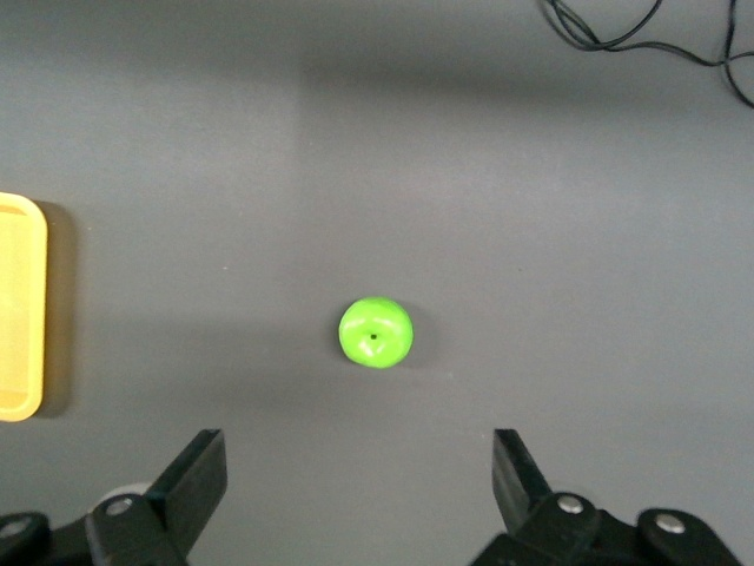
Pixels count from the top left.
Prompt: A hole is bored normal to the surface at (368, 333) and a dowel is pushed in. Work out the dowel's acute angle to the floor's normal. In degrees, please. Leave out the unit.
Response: 6

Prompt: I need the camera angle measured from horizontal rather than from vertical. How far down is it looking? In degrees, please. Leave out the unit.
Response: 82

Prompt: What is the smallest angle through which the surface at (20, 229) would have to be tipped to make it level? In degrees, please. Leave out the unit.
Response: 1

